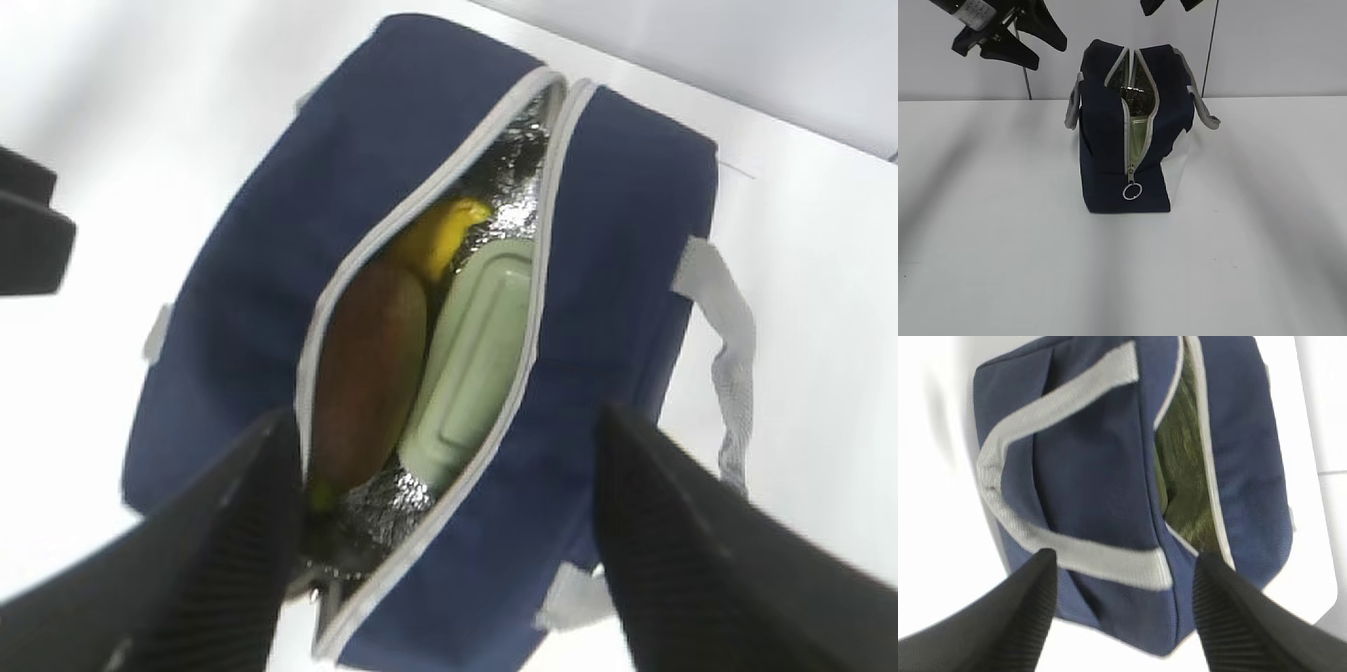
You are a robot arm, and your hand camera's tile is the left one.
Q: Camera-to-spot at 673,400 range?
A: Around 16.1 inches
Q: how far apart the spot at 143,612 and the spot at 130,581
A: Around 0.3 inches
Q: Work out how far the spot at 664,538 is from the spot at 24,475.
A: Around 18.5 inches
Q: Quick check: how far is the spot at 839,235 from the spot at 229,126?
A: Around 15.8 inches
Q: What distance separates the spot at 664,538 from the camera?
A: Around 3.4 inches
